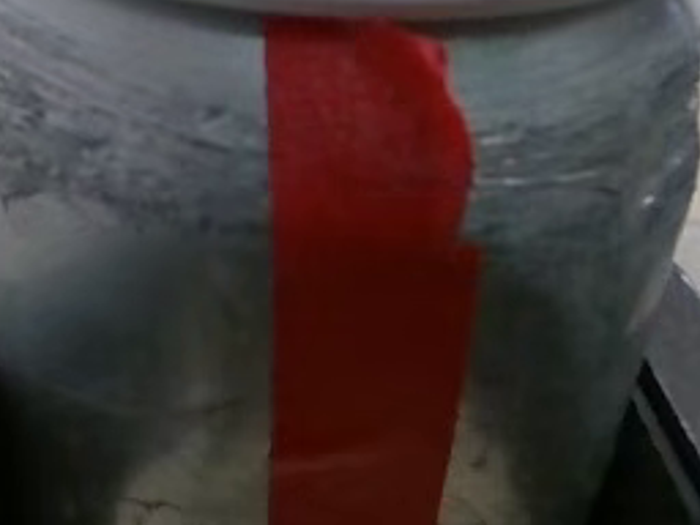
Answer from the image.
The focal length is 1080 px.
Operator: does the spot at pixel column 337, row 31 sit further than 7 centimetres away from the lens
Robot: No.
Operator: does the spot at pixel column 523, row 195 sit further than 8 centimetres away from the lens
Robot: No.
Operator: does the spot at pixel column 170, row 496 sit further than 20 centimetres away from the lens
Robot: No.
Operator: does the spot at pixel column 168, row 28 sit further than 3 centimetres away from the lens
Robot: Yes.
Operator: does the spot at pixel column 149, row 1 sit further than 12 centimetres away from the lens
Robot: No.
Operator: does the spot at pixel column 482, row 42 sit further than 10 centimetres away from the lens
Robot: No.
